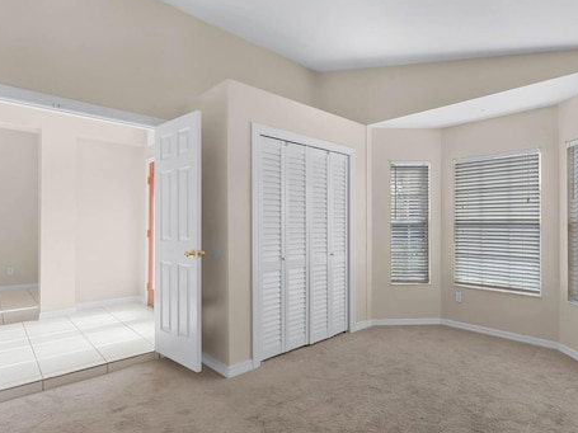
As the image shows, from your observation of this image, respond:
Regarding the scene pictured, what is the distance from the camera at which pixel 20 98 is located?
9.49ft

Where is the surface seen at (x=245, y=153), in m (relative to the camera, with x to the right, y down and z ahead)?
(-0.35, -0.54, 3.24)

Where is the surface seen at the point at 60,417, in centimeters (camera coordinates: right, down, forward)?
(-146, 130, 259)

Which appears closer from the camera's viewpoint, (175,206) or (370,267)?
(175,206)

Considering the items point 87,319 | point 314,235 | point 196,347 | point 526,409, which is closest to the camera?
point 526,409

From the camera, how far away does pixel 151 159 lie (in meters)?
5.85

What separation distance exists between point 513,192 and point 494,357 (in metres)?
1.75

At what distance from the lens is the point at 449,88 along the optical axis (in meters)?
3.67

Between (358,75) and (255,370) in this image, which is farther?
(358,75)

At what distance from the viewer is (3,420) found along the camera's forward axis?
2576 mm

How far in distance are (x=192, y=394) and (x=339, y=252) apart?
2.01m

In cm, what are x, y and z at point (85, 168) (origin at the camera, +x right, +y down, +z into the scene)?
(-284, -68, 561)

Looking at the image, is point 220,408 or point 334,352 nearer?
point 220,408

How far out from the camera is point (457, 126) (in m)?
4.26

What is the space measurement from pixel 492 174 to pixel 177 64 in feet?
11.4

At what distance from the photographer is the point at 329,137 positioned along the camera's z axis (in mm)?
3954

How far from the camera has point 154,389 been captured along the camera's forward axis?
2949mm

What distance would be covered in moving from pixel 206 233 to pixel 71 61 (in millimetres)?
1677

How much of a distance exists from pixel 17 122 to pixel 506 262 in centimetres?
599

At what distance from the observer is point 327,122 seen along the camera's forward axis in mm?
3935

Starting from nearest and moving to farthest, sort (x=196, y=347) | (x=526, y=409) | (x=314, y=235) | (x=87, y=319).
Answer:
(x=526, y=409)
(x=196, y=347)
(x=314, y=235)
(x=87, y=319)

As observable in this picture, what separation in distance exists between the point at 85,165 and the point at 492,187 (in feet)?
17.7

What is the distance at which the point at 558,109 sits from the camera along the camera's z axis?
3.49 meters
